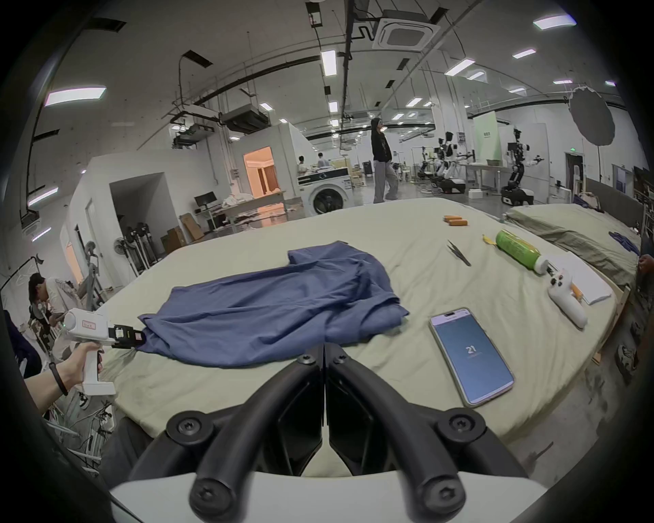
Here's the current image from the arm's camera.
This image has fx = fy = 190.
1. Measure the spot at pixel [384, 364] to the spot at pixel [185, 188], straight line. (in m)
That's roughly 6.84 metres.
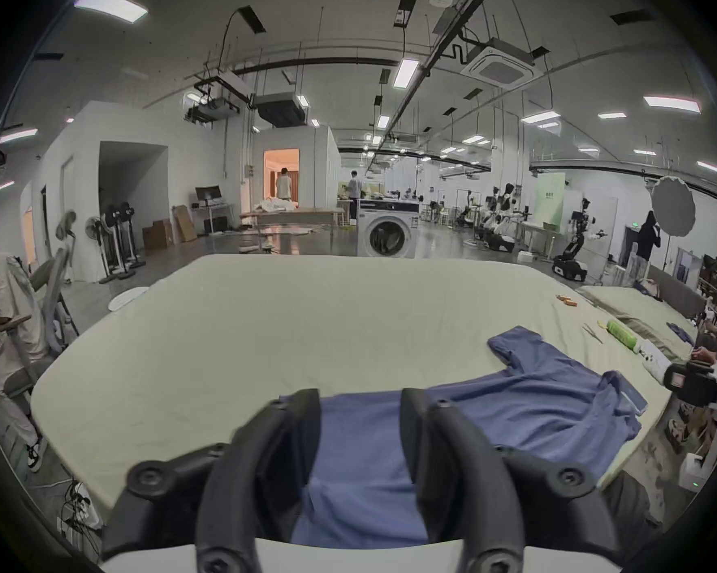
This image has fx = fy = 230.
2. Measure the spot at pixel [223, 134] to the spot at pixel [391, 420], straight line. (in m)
That's roughly 7.59 metres.
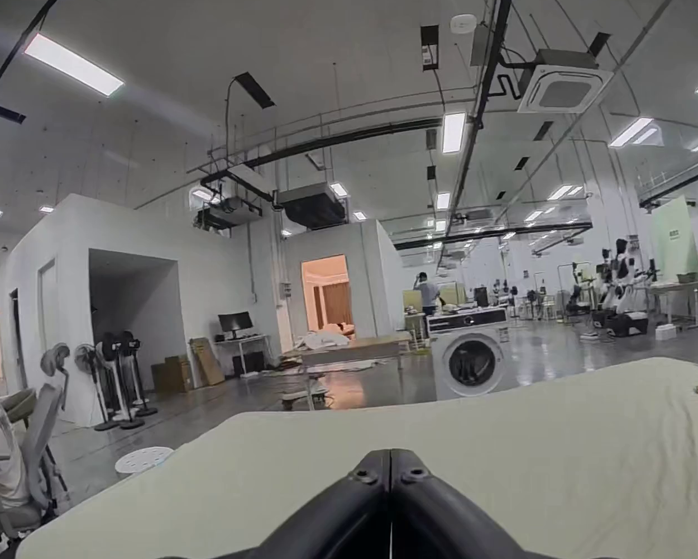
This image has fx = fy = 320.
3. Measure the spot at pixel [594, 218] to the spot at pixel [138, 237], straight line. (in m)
That's roughly 9.32 metres.
